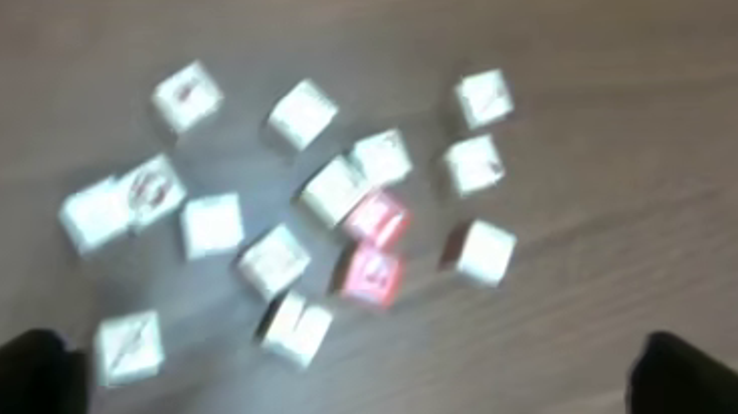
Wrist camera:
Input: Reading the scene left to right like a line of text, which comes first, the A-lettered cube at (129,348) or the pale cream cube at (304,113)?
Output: the A-lettered cube
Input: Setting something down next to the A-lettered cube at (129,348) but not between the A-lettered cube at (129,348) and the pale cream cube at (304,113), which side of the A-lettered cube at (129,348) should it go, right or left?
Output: left
